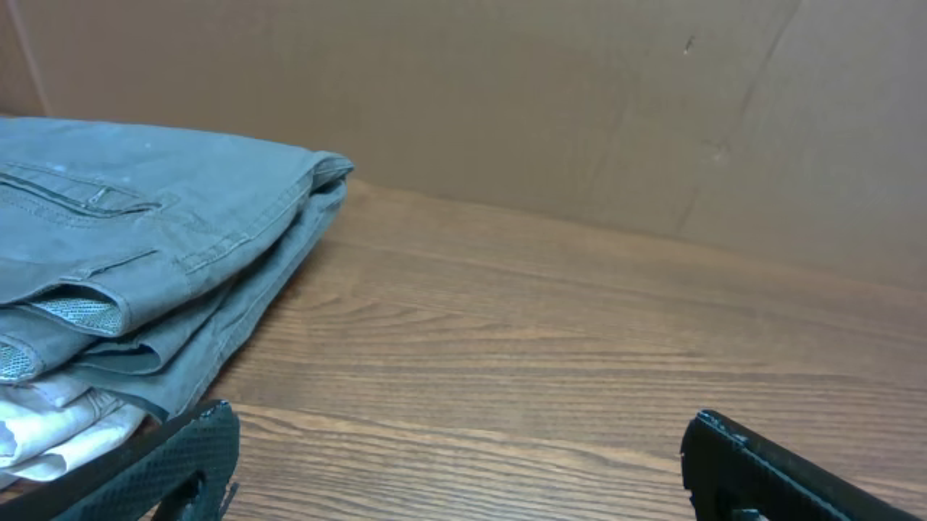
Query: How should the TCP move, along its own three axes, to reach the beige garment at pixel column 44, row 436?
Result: left 19.7 centimetres, down 9.7 centimetres and forward 8.9 centimetres
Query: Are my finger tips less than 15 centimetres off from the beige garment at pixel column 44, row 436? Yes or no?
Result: no
